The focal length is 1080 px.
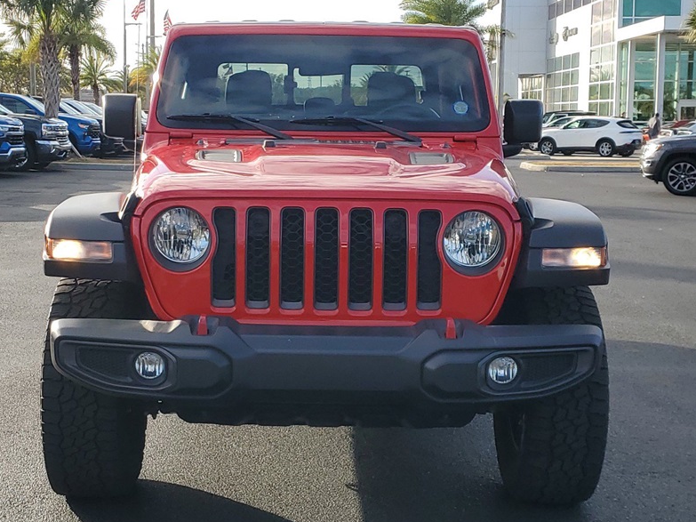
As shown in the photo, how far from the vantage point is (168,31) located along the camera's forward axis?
206 inches

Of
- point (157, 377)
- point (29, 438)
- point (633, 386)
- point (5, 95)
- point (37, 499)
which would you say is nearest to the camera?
point (157, 377)

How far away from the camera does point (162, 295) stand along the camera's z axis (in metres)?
3.59

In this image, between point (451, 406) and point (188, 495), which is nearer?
point (451, 406)

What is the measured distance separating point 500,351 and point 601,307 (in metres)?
5.13

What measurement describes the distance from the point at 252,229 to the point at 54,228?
71cm

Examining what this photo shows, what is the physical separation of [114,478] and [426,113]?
2.21 meters

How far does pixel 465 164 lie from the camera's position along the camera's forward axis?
4.23m

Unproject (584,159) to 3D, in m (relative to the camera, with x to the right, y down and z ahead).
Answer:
(7.30, -3.13, 33.77)

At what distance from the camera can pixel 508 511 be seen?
160 inches

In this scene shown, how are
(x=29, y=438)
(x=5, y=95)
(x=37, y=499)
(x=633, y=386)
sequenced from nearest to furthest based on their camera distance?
(x=37, y=499)
(x=29, y=438)
(x=633, y=386)
(x=5, y=95)

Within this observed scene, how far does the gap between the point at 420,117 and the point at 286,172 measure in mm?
1376

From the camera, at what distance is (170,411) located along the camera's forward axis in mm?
3651

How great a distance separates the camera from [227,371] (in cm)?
333

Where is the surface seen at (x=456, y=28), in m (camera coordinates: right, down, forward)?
(0.52, -1.12, 5.26)

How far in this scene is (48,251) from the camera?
371cm

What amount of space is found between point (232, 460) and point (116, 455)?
870mm

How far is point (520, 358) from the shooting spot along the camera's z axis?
3.42m

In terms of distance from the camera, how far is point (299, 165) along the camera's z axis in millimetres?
3930

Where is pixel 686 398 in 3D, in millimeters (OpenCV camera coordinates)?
(1769, 721, 5713)

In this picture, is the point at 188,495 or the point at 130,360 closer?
the point at 130,360

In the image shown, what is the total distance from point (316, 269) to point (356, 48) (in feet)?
6.12

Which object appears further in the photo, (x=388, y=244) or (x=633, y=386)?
(x=633, y=386)
